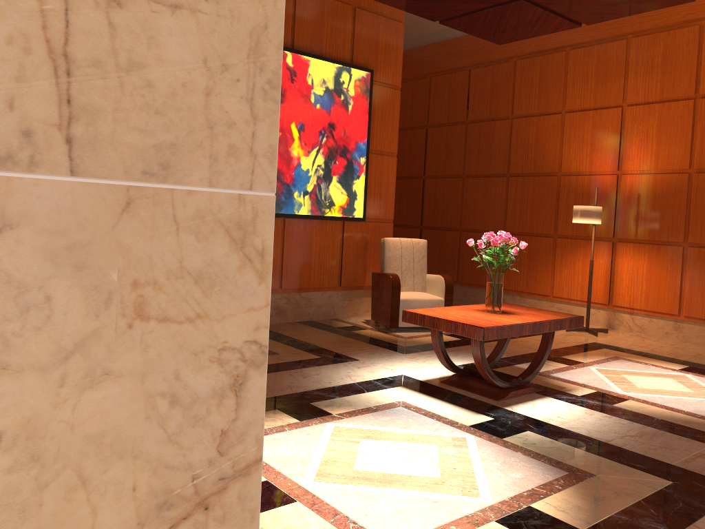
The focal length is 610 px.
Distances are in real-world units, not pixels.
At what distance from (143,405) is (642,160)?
24.1ft

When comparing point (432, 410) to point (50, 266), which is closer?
point (50, 266)

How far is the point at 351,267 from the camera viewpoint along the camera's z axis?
705 centimetres

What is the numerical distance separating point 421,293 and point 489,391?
8.00 feet

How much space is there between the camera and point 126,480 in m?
0.73

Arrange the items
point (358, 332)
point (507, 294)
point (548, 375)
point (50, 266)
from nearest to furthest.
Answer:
1. point (50, 266)
2. point (548, 375)
3. point (358, 332)
4. point (507, 294)

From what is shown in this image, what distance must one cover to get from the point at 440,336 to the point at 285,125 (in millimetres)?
3042

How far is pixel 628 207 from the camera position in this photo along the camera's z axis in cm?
716

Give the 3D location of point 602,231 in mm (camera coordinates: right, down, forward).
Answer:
(3034, -101, 7397)

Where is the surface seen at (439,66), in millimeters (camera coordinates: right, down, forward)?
(1363, -2717, 9551)

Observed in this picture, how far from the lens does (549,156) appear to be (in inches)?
314

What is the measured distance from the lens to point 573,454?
10.4 ft

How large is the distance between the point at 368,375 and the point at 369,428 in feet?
3.82

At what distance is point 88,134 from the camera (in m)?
0.68

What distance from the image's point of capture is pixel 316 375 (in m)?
4.46

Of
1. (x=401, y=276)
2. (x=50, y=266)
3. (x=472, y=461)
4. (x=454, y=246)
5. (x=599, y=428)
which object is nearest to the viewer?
(x=50, y=266)

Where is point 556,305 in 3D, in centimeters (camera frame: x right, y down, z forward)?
(265, 85, 792)

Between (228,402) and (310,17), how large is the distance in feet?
20.4

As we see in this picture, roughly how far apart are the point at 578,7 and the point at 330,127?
8.95 feet

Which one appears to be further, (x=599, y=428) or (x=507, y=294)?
(x=507, y=294)

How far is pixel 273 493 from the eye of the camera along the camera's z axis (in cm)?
255

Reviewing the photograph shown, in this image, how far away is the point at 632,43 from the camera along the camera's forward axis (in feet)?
23.5

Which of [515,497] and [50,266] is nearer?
[50,266]
